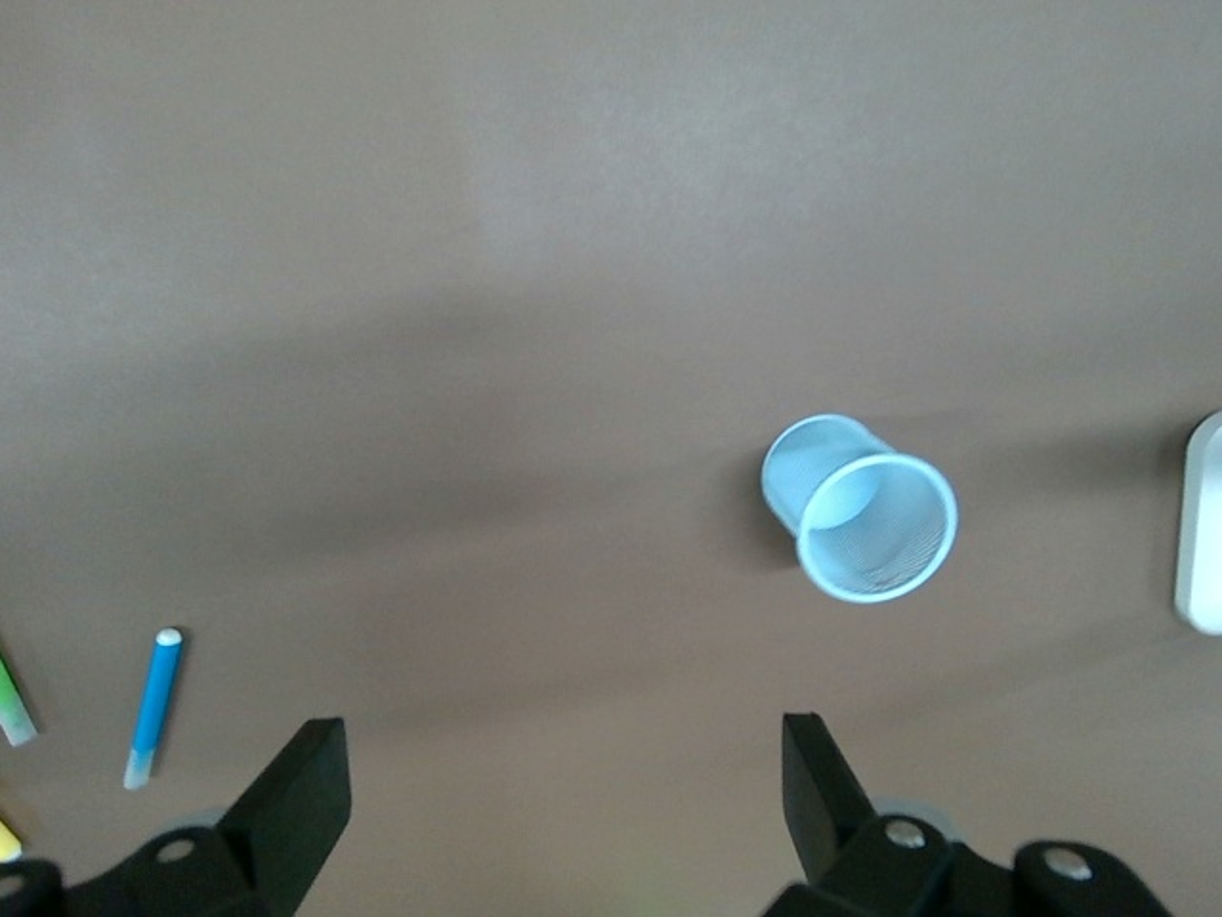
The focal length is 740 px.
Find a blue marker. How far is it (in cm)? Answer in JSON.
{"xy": [163, 663], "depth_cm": 50.7}
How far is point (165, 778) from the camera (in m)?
0.55
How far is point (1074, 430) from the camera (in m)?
0.50
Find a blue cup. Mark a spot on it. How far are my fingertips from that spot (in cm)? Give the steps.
Where the fingertips would meet: at (566, 730), depth ≈ 16.4 cm
Blue cup: at (867, 511), depth ≈ 49.7 cm
Forward = object depth - fingertip depth = 49.7 - 16.4 = 33.3 cm
Right of the fingertips ≈ 18.1 cm
Down from the fingertips ≈ -2.6 cm
Straight-line distance = √(forward² + right² + down²) = √(33.3² + 18.1² + (-2.6)²) = 38.0 cm
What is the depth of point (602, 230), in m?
0.45
